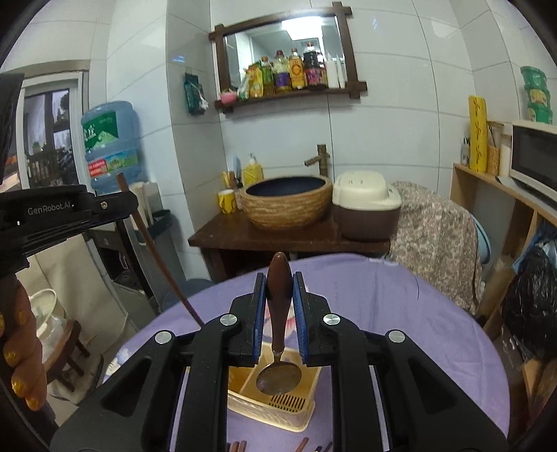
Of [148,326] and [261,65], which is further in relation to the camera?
[261,65]

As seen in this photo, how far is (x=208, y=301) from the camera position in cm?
48.0

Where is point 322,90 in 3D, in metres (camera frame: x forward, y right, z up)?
(0.809, 0.194, 0.595)

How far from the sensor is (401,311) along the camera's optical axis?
1.207 feet

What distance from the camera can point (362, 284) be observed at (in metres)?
0.462

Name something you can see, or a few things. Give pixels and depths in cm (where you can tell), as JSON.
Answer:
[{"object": "spoon", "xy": [279, 372]}, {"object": "round table", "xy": [400, 313], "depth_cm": 36.2}]

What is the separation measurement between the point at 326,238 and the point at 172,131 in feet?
2.377

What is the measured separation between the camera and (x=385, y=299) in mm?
407

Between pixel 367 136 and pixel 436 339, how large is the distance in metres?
0.921

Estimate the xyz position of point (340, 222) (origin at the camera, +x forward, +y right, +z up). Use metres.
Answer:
(0.667, 0.199, 0.007)

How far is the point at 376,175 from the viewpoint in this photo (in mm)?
702

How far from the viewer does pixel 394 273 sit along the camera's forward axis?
47.0 centimetres

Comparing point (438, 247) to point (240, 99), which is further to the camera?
point (240, 99)

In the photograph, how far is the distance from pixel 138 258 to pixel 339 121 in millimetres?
1104

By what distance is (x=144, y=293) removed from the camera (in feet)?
2.534

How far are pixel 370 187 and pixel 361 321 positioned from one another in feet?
1.254

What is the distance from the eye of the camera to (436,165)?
2.852 feet

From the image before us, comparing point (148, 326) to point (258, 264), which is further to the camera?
point (258, 264)
